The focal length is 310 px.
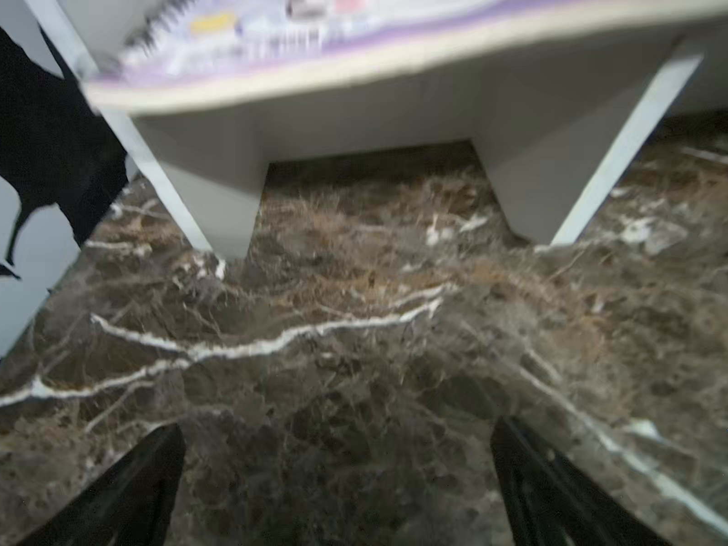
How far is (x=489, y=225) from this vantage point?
0.21m

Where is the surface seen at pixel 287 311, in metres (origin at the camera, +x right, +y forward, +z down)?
(-0.048, 0.183, 0.022)

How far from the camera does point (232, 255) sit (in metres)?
0.19

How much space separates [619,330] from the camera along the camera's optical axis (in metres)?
0.17

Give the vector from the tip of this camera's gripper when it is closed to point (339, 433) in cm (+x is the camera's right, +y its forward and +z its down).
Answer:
(-0.1, 4.8, 2.2)

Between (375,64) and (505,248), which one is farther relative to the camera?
(505,248)

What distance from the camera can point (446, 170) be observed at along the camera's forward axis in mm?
246

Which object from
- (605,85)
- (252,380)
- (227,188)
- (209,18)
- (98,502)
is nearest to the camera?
(98,502)

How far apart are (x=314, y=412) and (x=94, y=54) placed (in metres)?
0.16

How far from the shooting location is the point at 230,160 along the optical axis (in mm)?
189

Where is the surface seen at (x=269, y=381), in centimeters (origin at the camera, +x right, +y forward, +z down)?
(-5.1, 15.9, 5.3)

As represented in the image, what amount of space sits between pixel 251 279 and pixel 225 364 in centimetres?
5.5

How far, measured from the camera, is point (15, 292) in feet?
0.73

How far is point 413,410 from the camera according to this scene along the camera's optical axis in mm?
149

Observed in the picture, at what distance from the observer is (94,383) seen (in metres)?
0.16

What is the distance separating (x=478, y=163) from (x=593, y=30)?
0.17 metres

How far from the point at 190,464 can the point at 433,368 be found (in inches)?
4.89

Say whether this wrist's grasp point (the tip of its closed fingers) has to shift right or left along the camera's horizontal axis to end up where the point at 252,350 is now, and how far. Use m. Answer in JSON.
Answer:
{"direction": "left", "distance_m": 0.053}

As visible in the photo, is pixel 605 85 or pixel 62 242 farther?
pixel 62 242

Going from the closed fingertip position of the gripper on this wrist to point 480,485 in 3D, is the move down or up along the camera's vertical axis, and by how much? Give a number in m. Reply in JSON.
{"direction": "down", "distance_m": 0.032}

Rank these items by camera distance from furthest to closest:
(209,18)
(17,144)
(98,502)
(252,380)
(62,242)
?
(62,242) → (17,144) → (252,380) → (209,18) → (98,502)

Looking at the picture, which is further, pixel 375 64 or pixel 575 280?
pixel 575 280

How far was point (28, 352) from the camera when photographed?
0.17 meters

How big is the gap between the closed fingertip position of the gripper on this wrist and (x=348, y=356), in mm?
69

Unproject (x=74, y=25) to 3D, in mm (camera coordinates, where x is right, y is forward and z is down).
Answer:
(-89, 82, -72)

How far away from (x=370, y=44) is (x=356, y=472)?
14.7 centimetres

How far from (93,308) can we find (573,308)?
11.65 inches
